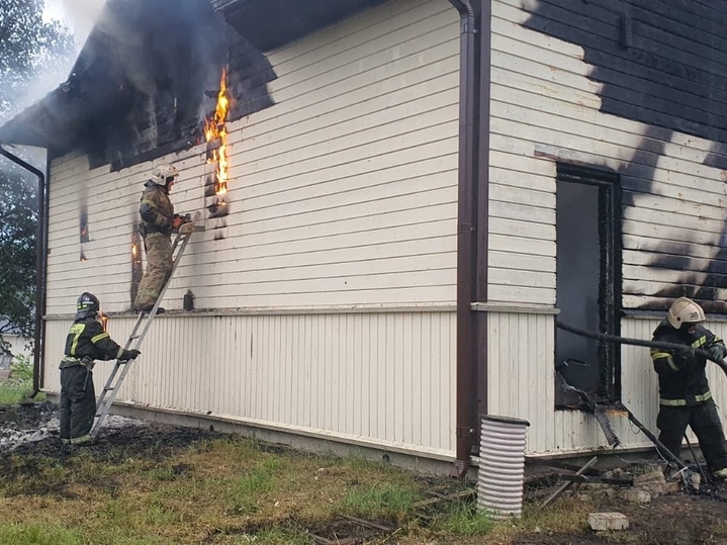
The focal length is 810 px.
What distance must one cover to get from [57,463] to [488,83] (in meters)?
5.27

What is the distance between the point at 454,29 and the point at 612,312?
119 inches

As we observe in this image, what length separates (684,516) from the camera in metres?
5.96

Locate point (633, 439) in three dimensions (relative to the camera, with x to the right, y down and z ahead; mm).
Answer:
(2534, 1569, 7785)

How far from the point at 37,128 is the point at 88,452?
654 centimetres

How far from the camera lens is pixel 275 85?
9112mm

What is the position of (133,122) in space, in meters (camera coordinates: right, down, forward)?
(-3.37, -2.19, 11.79)

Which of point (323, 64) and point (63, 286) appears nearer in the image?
point (323, 64)

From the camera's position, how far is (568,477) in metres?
6.54

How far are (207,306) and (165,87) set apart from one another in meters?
3.32

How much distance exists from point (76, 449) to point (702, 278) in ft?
22.2

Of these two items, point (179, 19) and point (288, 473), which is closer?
point (288, 473)

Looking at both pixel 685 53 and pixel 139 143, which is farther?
pixel 139 143

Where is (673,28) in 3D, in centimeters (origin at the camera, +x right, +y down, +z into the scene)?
(318, -250, 851)

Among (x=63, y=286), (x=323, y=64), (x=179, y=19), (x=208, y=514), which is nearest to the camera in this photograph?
(x=208, y=514)

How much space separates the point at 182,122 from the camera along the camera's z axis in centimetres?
1067

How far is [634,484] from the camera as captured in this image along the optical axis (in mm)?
6582

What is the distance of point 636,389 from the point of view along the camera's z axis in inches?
313

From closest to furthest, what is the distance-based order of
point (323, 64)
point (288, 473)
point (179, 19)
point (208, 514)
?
1. point (208, 514)
2. point (288, 473)
3. point (323, 64)
4. point (179, 19)

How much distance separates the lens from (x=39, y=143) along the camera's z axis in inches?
522

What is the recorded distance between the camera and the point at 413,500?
6.04m

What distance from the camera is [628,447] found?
768 centimetres

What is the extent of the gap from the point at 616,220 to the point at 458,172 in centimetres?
193
